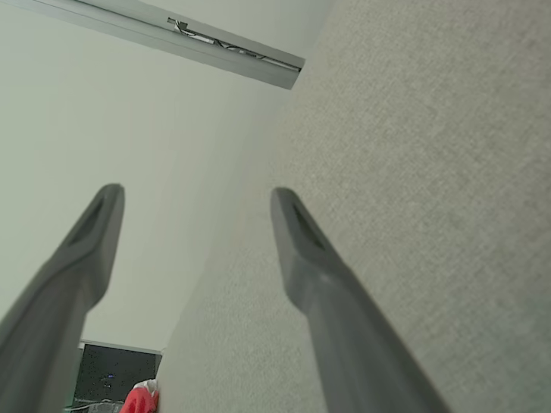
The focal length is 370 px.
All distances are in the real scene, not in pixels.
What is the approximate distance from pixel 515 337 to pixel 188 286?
94.5 centimetres

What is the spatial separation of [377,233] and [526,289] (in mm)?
78

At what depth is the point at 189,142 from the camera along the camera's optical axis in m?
0.728

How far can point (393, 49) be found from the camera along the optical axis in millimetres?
242

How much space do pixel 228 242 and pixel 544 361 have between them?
34.6cm

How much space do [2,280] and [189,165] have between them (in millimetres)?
632

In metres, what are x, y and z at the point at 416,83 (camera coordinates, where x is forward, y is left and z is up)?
(0.216, -0.076, 0.068)

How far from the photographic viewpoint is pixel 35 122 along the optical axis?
2.080ft

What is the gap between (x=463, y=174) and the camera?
179 mm

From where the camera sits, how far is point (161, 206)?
822 millimetres

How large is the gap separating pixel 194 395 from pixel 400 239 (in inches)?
13.12

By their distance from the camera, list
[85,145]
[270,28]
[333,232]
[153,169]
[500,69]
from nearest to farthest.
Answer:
1. [500,69]
2. [333,232]
3. [270,28]
4. [85,145]
5. [153,169]

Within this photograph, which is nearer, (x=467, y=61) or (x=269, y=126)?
(x=467, y=61)

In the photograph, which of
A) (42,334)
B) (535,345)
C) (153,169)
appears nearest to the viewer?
(42,334)

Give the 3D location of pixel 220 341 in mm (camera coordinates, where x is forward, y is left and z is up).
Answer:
(385, 57, -137)

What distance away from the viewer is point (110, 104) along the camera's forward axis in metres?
0.641

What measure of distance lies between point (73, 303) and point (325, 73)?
303 mm

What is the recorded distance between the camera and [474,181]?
17.4 cm

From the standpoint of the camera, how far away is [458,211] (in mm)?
178

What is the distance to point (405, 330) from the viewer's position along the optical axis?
19.0cm

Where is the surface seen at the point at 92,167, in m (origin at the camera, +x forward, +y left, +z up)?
(0.721, 0.382, 0.081)

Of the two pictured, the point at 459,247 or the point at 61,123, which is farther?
the point at 61,123

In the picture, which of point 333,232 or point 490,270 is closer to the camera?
point 490,270
